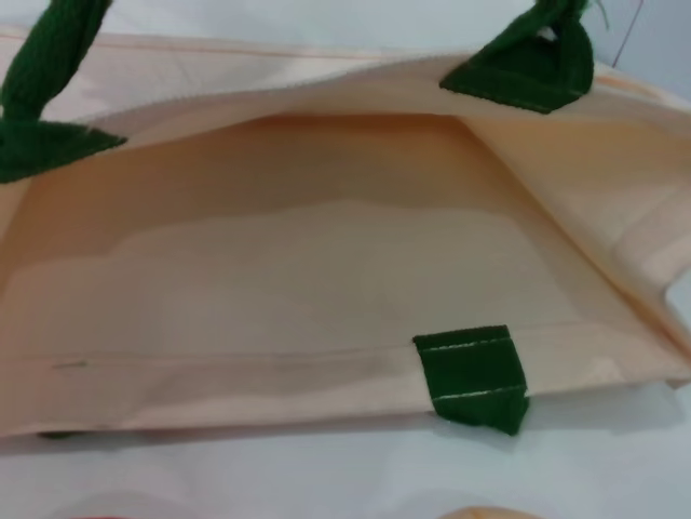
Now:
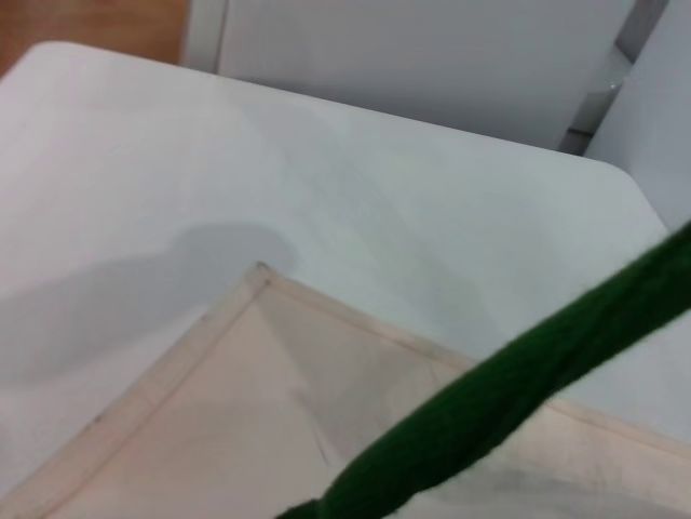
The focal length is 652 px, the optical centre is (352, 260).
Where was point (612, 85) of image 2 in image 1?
out of view
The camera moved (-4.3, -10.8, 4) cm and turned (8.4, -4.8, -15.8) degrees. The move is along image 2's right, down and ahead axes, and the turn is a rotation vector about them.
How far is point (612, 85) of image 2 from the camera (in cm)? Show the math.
Same point in image 1: out of view, so can't triangulate
Depth ~ 69.3 cm
